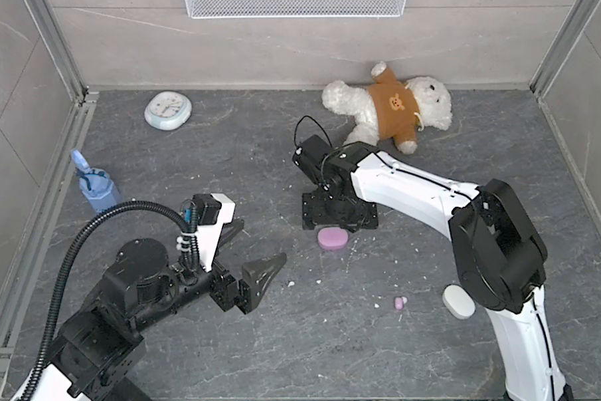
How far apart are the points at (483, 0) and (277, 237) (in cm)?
68.8
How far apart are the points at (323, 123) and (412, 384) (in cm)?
58.0
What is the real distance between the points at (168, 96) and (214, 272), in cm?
65.8
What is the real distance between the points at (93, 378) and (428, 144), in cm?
84.3
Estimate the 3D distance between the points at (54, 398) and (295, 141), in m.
0.728
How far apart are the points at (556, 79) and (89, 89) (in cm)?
119.9
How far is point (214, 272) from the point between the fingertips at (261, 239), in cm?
10.9
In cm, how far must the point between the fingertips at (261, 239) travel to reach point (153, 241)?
18.5
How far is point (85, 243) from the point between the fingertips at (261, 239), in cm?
26.5
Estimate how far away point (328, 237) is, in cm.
94.5
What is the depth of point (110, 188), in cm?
98.7
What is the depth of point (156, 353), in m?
0.833
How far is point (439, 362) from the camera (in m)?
0.822
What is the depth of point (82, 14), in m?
1.099
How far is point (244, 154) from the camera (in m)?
1.107
